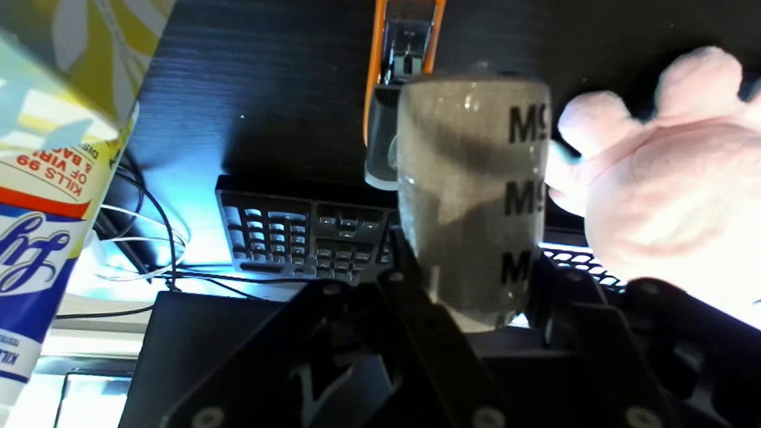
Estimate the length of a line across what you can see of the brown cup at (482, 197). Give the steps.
True size: about 4.7 cm
Opposite edges: (398, 192), (544, 202)
Size in pixels = sqrt((544 - 398)^2 + (202 - 192)^2) = 146 px
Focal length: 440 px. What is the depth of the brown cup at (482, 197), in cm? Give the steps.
Depth = focal length * true size / size in pixels = 440 * 4.7 / 146 = 14.2 cm
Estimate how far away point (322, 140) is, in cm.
33.4
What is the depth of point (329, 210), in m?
0.381
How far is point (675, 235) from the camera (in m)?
0.247
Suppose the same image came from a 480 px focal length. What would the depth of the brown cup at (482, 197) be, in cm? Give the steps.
Depth = focal length * true size / size in pixels = 480 * 4.7 / 146 = 15.5 cm
